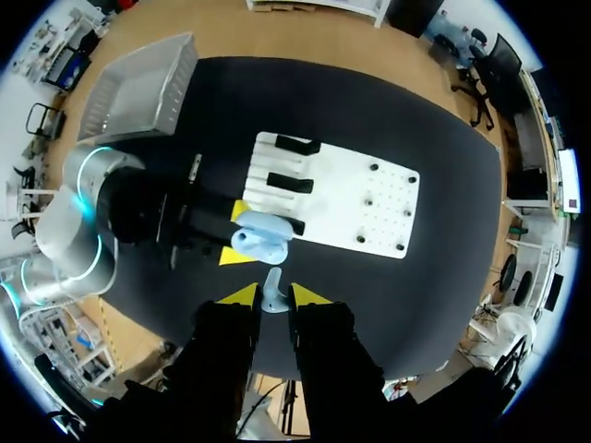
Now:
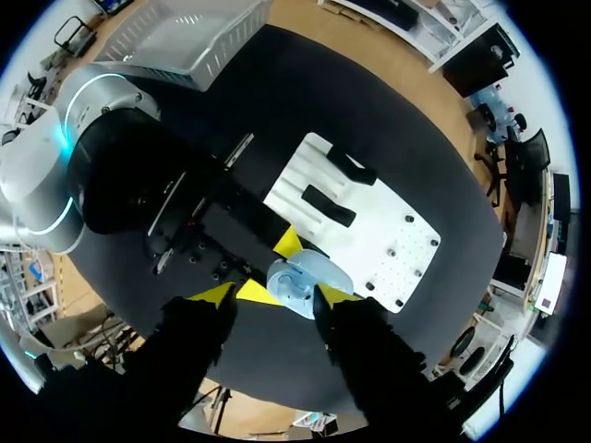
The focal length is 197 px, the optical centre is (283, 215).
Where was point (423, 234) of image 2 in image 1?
[397, 176]
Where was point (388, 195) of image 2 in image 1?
[344, 154]
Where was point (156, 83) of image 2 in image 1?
[134, 140]
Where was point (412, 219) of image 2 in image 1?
[376, 166]
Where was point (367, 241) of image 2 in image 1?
[341, 200]
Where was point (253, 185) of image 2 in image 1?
[227, 189]
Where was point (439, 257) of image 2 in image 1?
[425, 191]
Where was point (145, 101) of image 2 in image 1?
[130, 159]
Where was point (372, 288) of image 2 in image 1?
[363, 240]
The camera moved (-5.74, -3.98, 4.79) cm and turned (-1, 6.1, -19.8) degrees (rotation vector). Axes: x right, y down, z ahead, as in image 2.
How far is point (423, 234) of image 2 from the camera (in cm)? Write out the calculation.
Same point in image 1: (397, 176)
Lens distortion: too large to triangulate
Depth by eye ≈ 26.7 cm
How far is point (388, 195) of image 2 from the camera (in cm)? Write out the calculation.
Same point in image 1: (344, 154)
Lens distortion: too large to triangulate
Depth by eye ≈ 26.0 cm
